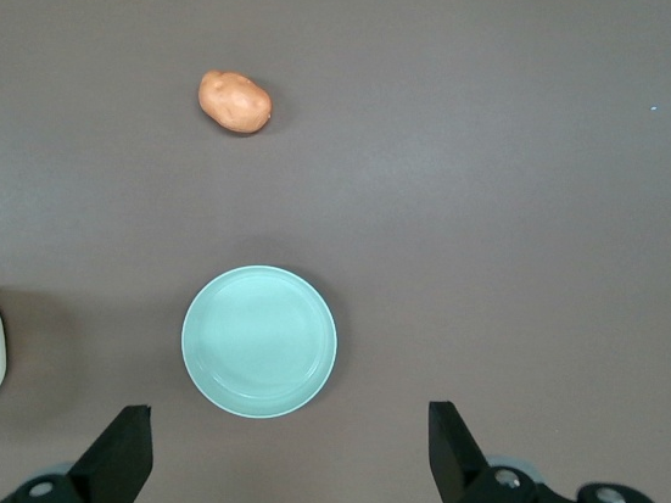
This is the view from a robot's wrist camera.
(1) Compute the depth of the surface at <375, 334> in camera coordinates. [centimetres] Tell me briefly.
Solution: Roughly 63.1 cm.
(2) Compute the depth of the surface at <670, 386> in camera coordinates. [centimetres] Tell me briefly.
Solution: Roughly 64.6 cm.
(3) Compute the depth of the surface at <665, 344> in camera coordinates. [centimetres] Tell me briefly.
Solution: Roughly 64.1 cm.
(4) Compute the depth of the surface at <316, 447> in camera coordinates. [centimetres] Tell me briefly.
Solution: Roughly 64.0 cm.
(5) Compute the depth of the surface at <256, 263> in camera coordinates. [centimetres] Tell me briefly.
Solution: Roughly 62.1 cm.
